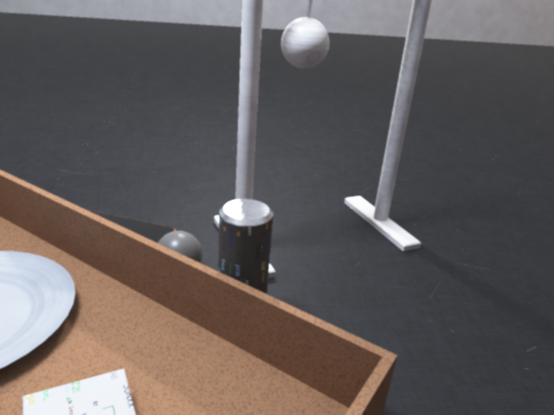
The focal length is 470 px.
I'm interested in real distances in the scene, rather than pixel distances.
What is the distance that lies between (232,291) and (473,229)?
0.465m

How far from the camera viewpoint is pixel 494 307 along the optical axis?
1.876 ft

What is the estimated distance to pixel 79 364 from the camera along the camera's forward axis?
17.39 inches

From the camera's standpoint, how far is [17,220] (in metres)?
0.647

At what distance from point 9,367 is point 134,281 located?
14.9 centimetres

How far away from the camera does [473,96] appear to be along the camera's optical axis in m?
1.643

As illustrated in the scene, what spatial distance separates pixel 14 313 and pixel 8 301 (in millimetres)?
24

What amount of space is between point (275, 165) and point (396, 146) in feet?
1.029

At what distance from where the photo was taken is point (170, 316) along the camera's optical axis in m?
0.510

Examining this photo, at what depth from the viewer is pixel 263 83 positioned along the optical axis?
5.217 feet

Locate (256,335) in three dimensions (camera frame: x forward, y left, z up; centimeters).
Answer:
(45.4, 2.0, -12.3)

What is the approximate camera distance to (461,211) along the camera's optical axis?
806mm

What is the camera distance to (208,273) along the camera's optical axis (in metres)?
0.463

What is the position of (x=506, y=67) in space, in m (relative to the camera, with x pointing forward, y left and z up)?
(2.278, -1.107, 0.674)

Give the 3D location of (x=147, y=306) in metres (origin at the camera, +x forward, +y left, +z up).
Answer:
(0.522, 0.143, -0.110)

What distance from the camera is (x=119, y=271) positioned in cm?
55.0

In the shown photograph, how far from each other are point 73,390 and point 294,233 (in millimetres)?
385
